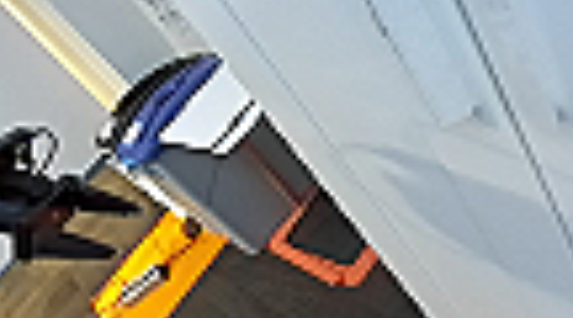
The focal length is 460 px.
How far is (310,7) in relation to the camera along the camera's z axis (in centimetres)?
43.5

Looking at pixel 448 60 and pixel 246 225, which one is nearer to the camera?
pixel 448 60

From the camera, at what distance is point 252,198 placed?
170.7 centimetres

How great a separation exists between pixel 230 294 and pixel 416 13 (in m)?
1.567

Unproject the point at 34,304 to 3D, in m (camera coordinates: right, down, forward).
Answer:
(-1.387, 0.804, 2.557)

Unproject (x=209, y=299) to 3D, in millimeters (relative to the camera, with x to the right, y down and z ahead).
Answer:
(-296, 542, 1801)

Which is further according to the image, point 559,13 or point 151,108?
point 151,108

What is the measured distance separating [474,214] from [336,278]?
98.4cm

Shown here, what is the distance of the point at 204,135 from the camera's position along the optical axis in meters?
1.256

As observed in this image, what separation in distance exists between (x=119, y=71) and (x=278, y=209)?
0.878 metres

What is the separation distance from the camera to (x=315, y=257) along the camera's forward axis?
5.248 ft

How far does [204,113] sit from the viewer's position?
1.366m

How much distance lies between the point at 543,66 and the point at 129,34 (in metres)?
1.843

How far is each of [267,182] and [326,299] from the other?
0.474 m

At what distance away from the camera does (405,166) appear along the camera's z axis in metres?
0.560

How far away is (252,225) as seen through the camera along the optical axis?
1.735m

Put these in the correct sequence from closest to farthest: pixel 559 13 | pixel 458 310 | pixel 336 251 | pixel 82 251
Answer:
pixel 559 13
pixel 82 251
pixel 458 310
pixel 336 251

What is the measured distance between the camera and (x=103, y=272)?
2.365m

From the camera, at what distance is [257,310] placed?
161.7 cm

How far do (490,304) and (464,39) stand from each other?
542 mm

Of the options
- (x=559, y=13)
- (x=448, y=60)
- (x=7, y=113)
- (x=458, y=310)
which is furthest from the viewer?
(x=7, y=113)

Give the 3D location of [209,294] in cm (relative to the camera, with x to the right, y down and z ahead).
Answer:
(-30.0, 52.8, 182.0)

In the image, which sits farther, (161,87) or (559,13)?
(161,87)
